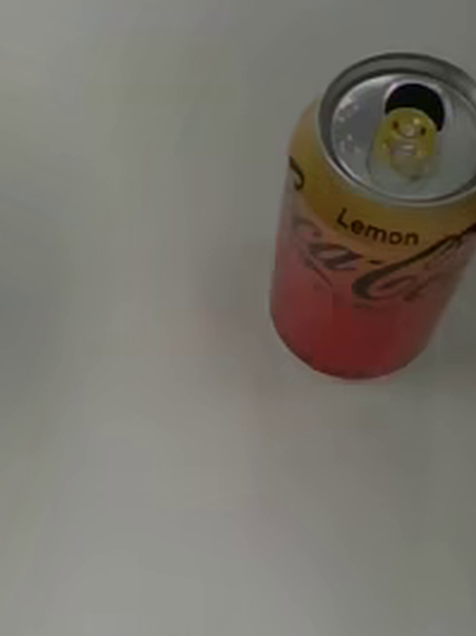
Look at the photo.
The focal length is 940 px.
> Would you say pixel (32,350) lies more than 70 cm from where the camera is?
Nope.
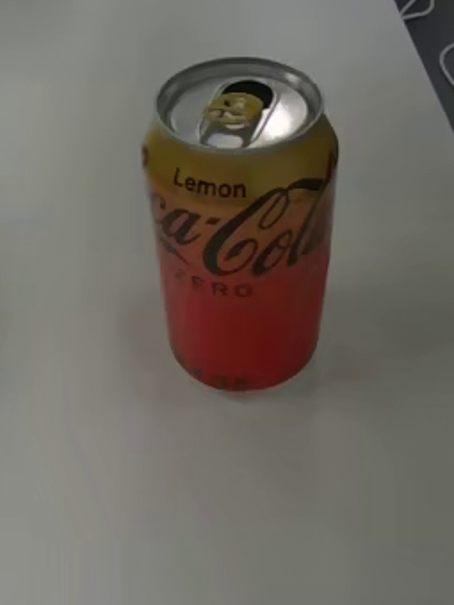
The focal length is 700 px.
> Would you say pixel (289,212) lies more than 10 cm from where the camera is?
Yep.
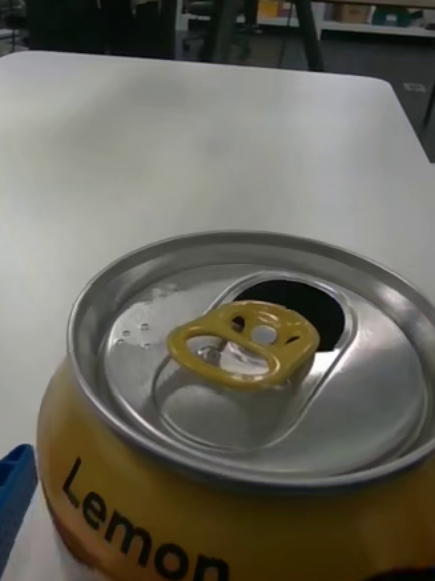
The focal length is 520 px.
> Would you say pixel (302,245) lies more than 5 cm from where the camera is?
Yep.
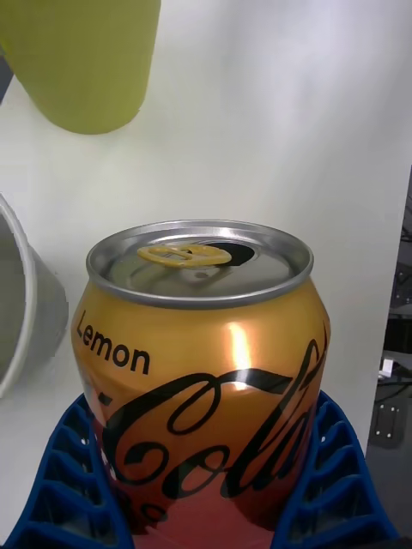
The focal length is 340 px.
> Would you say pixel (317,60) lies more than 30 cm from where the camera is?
Yep.
